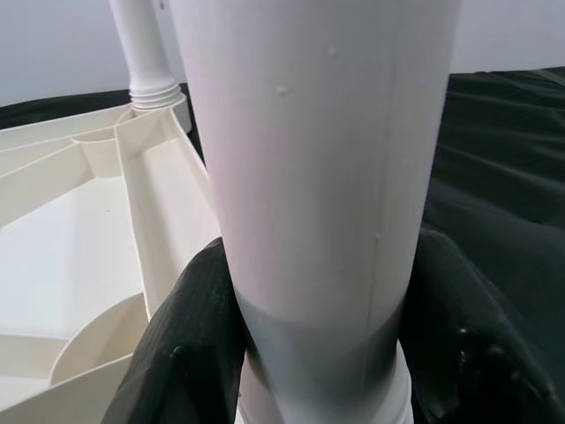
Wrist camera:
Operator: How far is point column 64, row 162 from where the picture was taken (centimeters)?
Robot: Approximately 28.3 cm
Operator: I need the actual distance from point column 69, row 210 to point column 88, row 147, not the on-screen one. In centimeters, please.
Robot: Approximately 6.6 cm
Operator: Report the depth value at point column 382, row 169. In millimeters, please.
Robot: Approximately 53 mm
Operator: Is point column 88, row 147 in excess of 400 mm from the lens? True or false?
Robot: False
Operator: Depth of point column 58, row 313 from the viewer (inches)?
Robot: Approximately 7.0 in
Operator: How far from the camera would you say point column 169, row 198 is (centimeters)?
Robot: Approximately 25.7 cm
